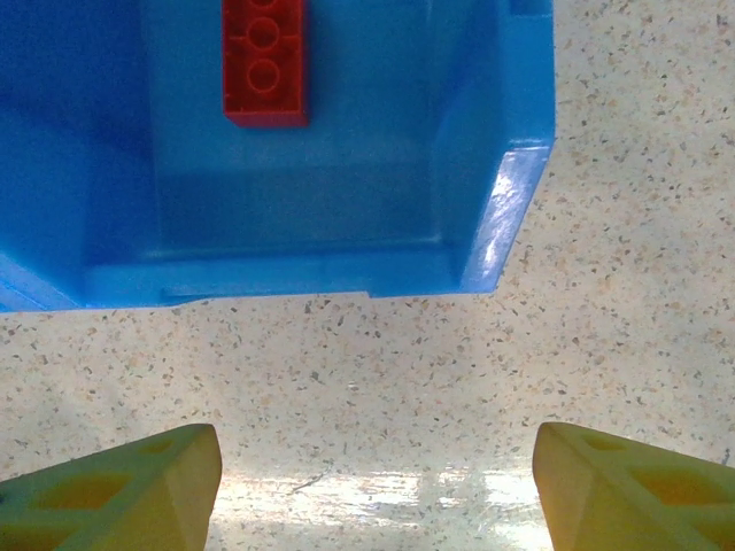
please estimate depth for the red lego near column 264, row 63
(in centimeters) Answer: 17.7 centimeters
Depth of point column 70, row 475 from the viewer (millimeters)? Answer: 70 millimeters
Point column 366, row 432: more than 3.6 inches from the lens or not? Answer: Yep
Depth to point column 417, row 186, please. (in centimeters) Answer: 19.9 centimeters
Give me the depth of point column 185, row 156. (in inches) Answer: 7.9 inches
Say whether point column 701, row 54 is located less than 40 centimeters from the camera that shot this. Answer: Yep
